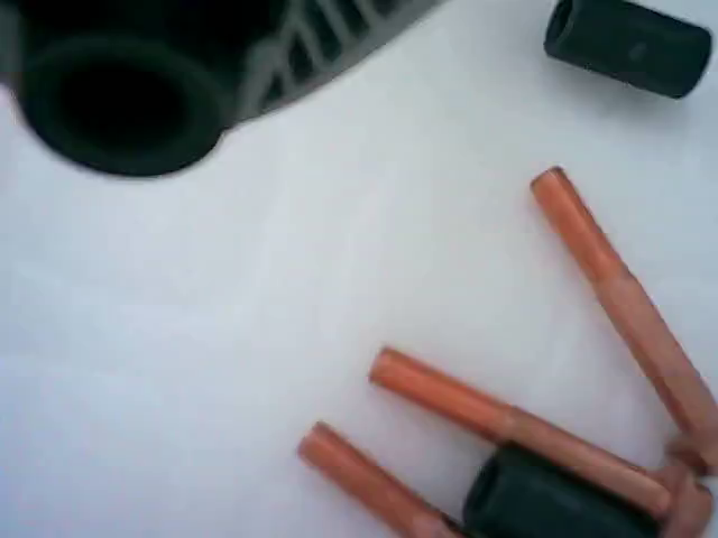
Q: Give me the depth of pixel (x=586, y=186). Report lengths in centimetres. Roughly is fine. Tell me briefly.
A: Pixel (x=586, y=186) has a depth from the camera of 24 centimetres.
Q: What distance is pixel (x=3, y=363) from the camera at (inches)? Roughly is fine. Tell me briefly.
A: The camera sees pixel (x=3, y=363) at a depth of 10 inches.
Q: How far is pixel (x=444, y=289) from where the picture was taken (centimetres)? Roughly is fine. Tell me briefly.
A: The camera is separated from pixel (x=444, y=289) by 25 centimetres.
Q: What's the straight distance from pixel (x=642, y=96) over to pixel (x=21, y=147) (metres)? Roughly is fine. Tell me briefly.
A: distance from pixel (x=642, y=96) to pixel (x=21, y=147) is roughly 0.29 metres
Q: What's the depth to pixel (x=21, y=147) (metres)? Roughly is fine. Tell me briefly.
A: The depth of pixel (x=21, y=147) is 0.24 metres.
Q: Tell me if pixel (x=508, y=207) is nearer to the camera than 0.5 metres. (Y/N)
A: Y
